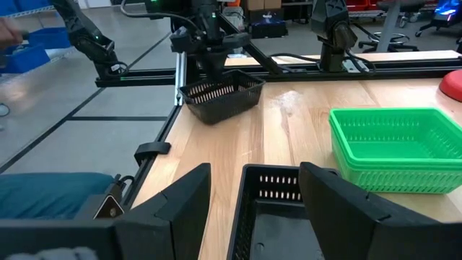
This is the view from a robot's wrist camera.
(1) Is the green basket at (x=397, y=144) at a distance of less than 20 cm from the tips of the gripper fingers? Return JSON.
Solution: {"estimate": false}
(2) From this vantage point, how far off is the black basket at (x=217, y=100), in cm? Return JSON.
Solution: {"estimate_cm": 42.9}
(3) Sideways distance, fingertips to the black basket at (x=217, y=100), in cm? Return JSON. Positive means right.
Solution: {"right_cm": -3.6}
